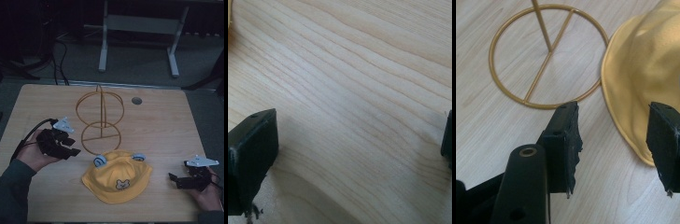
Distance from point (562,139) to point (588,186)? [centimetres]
16.1 centimeters.
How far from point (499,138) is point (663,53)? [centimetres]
19.9 centimeters.
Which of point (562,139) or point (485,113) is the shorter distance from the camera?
Point (562,139).
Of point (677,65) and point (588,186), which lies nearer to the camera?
Point (677,65).
